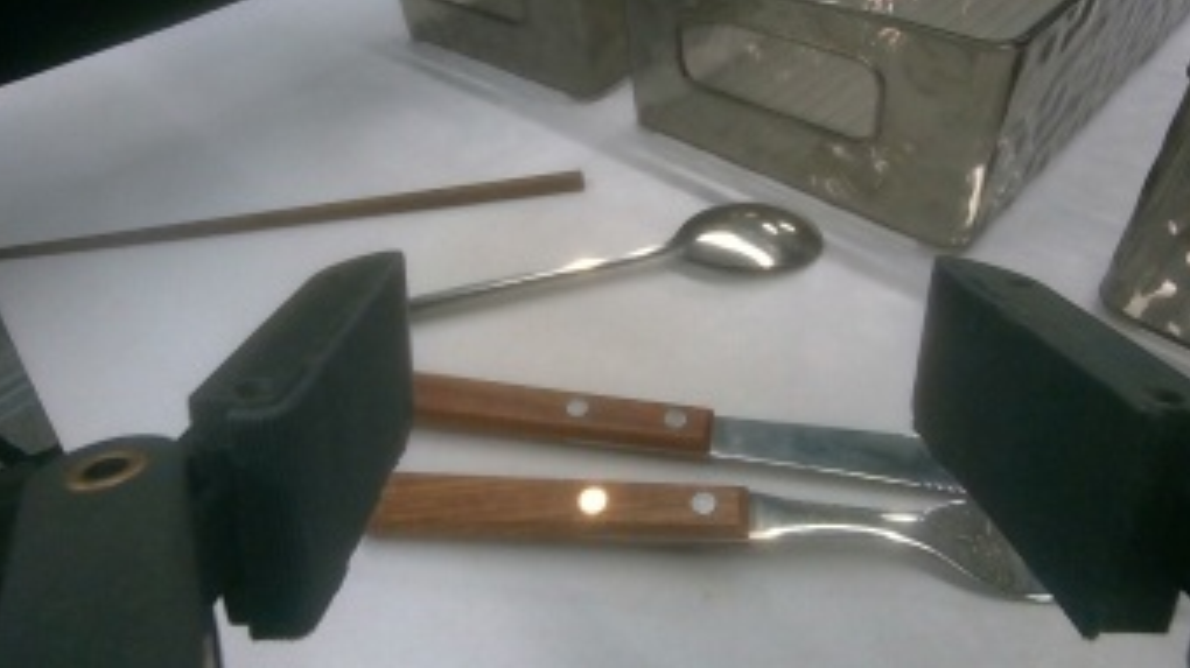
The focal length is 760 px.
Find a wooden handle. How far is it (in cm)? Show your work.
Position in the image: (432, 505)
Edge pixels: (559, 540), (561, 481)
Apparent size = sqrt((561 - 559)^2 + (540 - 481)^2) = 59 px
Actual size ≈ 1.4 cm
Depth = focal length * actual size / apparent size = 760 * 1.4 / 59 = 18.0 cm
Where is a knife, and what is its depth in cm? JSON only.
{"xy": [463, 403], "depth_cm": 21.7}
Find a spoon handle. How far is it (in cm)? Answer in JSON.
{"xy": [428, 302], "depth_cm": 26.4}
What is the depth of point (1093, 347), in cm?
7.7
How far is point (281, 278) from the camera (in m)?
0.29
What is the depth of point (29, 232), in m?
0.33
